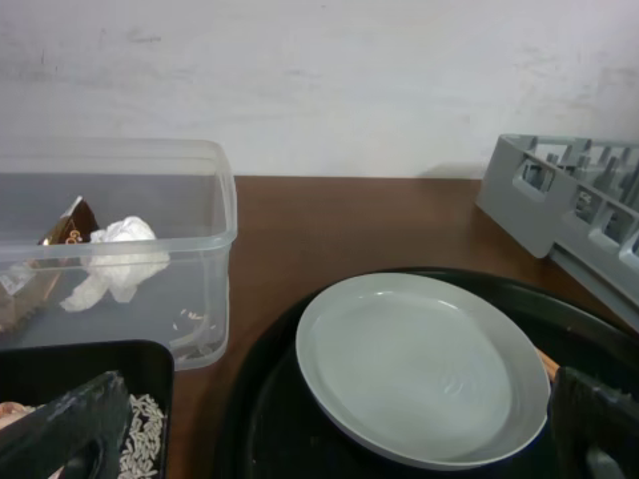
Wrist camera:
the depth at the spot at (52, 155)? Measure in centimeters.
39.3
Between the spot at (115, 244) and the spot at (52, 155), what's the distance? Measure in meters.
0.208
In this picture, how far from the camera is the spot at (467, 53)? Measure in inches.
24.2
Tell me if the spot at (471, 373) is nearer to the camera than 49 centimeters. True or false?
true
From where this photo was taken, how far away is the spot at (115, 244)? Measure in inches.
9.6
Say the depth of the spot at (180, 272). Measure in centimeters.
25.8
